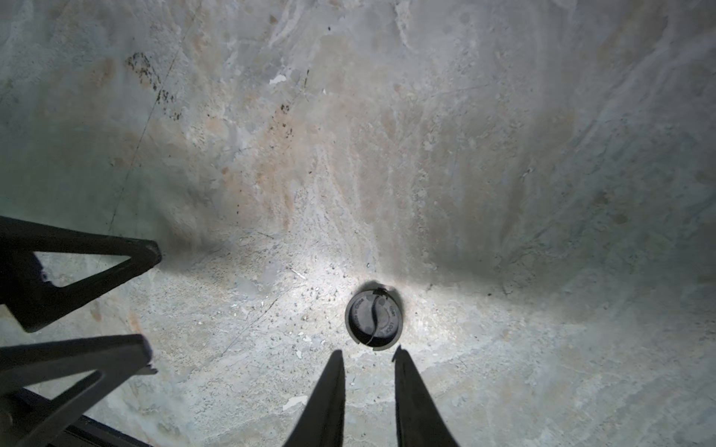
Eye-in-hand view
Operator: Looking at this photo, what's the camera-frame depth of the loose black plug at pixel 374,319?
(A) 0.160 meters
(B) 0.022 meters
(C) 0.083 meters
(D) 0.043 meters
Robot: A
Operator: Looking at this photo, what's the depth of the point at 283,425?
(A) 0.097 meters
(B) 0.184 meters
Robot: B
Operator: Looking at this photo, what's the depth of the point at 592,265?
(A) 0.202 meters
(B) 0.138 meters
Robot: B
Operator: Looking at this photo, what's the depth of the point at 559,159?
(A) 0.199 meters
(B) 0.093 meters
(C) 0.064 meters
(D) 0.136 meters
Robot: D
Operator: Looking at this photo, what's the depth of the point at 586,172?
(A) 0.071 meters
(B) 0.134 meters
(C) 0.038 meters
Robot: B
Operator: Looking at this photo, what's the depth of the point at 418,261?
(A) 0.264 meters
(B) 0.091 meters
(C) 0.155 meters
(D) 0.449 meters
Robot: C
